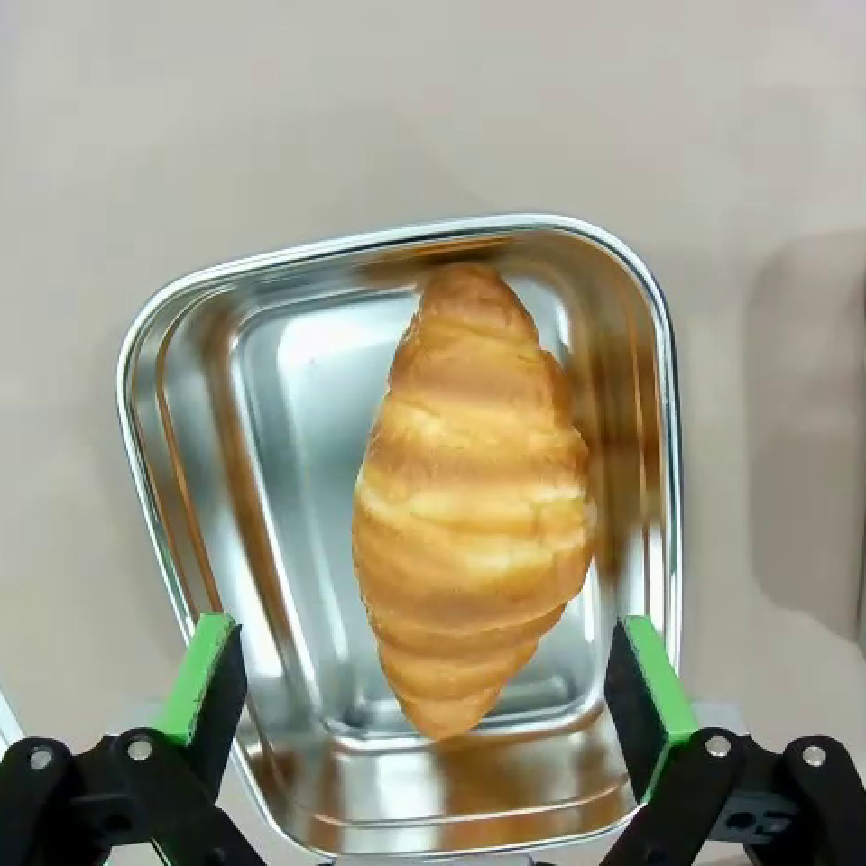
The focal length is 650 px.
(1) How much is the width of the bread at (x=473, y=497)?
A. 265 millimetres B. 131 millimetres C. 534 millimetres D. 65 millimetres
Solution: D
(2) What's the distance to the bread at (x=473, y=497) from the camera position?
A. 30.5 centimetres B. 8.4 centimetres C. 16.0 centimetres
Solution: C
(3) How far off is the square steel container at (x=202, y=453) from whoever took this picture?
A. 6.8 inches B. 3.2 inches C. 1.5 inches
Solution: A
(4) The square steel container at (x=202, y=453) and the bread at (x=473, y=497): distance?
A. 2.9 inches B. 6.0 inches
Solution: A
